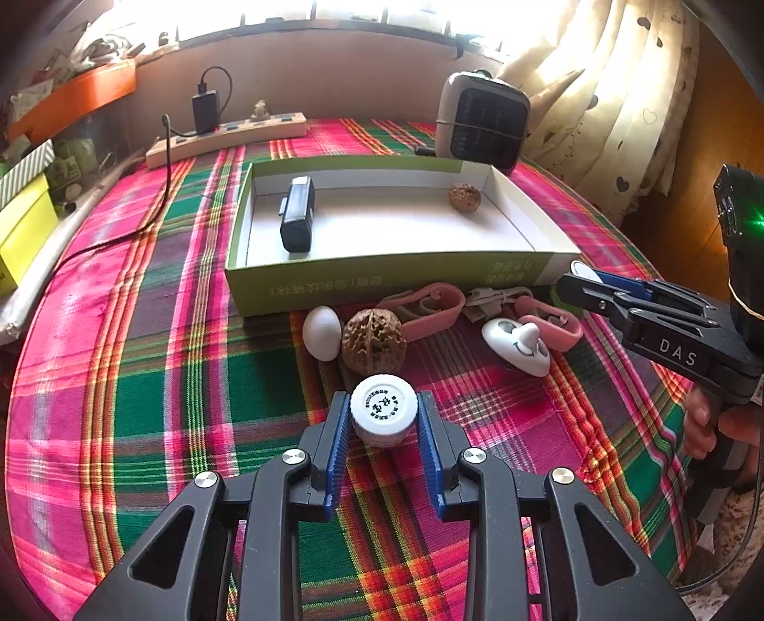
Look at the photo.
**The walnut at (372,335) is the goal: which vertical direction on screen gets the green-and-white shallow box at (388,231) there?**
Down.

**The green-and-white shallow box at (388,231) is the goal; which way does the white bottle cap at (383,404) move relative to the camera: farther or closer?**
Farther.

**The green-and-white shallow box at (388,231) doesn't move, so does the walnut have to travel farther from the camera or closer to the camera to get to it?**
Farther.

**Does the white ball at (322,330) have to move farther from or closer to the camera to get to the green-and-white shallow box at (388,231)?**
Farther.

